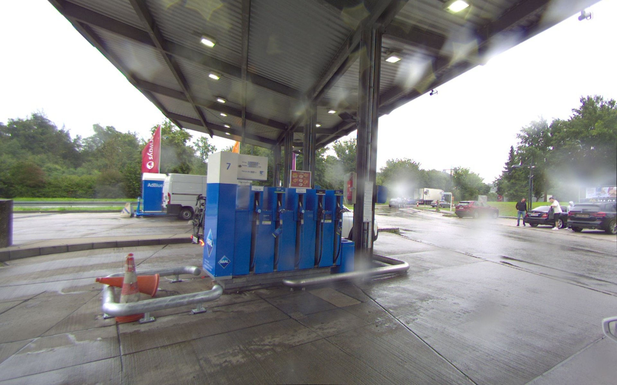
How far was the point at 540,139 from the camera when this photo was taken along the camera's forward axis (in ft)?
167

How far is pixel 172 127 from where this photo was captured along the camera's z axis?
4334 centimetres

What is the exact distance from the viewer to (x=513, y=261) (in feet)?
24.4

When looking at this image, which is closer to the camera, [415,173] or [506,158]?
[506,158]

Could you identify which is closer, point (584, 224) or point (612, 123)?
point (584, 224)

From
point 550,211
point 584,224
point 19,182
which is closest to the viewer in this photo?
point 584,224

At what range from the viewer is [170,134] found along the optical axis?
131ft

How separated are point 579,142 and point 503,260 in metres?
54.6

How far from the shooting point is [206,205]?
4.66m

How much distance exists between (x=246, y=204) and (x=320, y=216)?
1388 mm

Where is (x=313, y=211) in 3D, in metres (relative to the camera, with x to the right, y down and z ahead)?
(0.05, 0.29, 5.50)

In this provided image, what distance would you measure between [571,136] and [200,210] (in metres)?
53.6

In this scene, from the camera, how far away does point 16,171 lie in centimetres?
3457

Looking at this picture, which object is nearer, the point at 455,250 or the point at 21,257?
the point at 21,257

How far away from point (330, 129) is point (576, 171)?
2045 inches

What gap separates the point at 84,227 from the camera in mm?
11987

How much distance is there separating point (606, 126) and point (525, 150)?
9028mm

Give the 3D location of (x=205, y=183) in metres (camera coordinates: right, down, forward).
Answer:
(-1.63, -0.16, 4.91)

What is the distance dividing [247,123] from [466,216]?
20.3 m

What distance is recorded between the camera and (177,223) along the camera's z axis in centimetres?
1447

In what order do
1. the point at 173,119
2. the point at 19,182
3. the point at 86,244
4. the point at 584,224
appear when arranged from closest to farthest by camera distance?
the point at 86,244, the point at 584,224, the point at 173,119, the point at 19,182

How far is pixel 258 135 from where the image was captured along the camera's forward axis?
74.8 ft

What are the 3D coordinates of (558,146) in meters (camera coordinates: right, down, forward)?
(34.84, -6.54, 44.59)
